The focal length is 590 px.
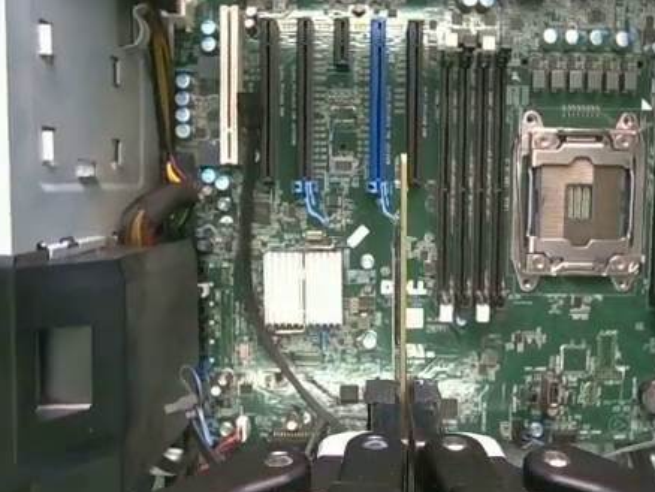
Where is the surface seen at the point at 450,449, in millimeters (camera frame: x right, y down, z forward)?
(23, 37, 109)

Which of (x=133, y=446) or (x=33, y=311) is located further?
(x=133, y=446)

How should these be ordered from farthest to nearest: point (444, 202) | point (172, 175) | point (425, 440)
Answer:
point (444, 202)
point (172, 175)
point (425, 440)

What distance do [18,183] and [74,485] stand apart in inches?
4.37

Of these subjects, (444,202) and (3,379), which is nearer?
(3,379)

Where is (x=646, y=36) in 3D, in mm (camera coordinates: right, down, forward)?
(183, -120, 317)

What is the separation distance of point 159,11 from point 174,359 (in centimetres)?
17.7

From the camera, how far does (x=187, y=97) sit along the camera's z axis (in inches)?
13.03

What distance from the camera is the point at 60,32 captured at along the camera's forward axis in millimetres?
230

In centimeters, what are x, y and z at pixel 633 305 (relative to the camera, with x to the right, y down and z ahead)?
(18.0, 3.5, 33.4)

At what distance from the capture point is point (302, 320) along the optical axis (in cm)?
34.0

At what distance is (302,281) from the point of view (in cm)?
33.8

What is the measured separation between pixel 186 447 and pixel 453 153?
0.216m

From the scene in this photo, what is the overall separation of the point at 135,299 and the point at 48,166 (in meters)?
0.060

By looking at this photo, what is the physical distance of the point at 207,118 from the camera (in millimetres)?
339

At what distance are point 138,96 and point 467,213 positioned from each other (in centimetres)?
18.8

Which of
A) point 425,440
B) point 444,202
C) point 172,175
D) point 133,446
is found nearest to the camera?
point 425,440

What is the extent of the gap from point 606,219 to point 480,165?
8.0cm

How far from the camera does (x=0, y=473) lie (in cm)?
21.1

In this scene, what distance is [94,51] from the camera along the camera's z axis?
0.853ft

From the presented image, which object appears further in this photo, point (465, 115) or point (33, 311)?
point (465, 115)

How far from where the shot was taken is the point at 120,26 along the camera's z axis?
283 millimetres

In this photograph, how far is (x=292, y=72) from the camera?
0.334 m
